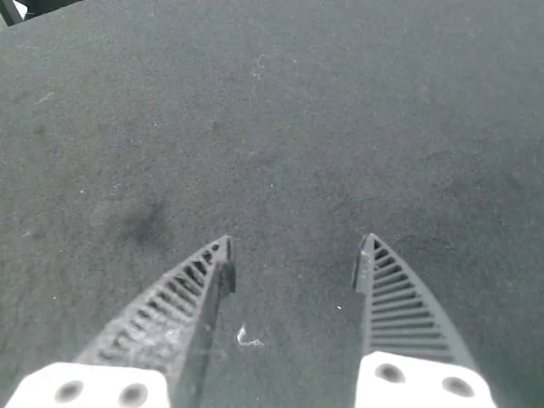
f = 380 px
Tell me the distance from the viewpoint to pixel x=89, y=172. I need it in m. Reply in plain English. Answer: The distance from the camera to pixel x=89, y=172 is 0.254 metres.
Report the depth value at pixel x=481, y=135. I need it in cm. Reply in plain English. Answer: Looking through the camera, pixel x=481, y=135 is about 22.8 centimetres away.
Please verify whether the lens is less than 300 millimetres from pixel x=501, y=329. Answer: Yes.
